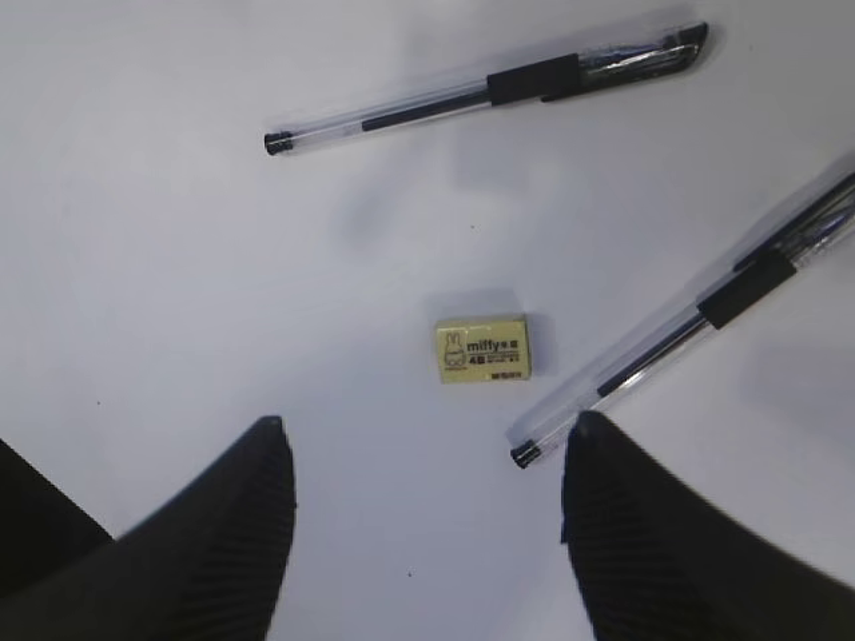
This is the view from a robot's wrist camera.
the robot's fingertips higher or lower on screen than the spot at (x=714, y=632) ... higher
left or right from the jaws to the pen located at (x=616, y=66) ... right
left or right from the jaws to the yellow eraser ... right
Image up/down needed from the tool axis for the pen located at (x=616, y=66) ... up
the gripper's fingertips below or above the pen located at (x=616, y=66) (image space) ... below
